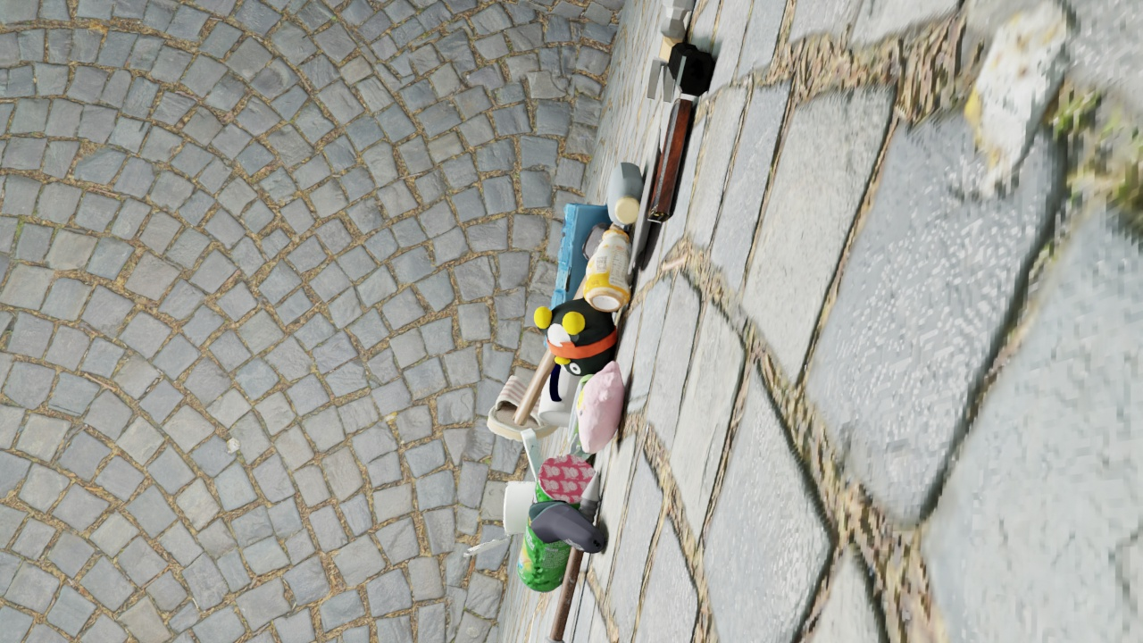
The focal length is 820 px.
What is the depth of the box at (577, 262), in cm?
129.3
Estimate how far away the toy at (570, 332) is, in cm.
111.5
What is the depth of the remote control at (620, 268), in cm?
121.5
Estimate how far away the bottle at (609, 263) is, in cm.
107.4
